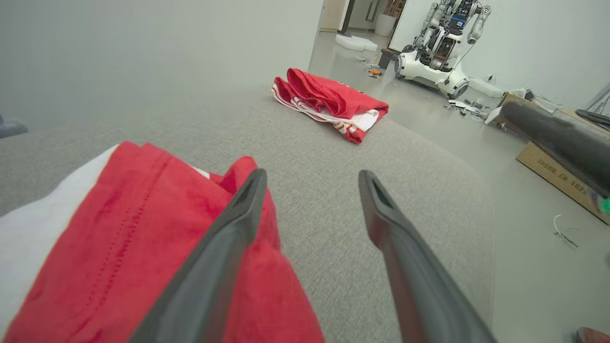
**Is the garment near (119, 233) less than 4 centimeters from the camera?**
no

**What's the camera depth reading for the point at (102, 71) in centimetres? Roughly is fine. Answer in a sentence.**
Measured from the camera, the point at (102, 71) is 49 centimeters away.

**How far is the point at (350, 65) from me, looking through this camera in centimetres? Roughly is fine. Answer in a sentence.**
The point at (350, 65) appears at a camera distance of 231 centimeters.

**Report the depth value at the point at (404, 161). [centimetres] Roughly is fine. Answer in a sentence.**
Relative to the camera, the point at (404, 161) sits at a depth of 36 centimeters.

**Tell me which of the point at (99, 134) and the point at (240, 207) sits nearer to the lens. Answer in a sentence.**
The nearer to the camera, of the point at (99, 134) and the point at (240, 207), is the point at (240, 207).

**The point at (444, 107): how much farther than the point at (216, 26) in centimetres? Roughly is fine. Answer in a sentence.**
The depth gap between the point at (216, 26) and the farther point at (444, 107) is 129 centimeters.

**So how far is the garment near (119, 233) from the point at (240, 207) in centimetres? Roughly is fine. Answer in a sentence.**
The distance separating the garment near (119, 233) and the point at (240, 207) is roughly 6 centimeters.

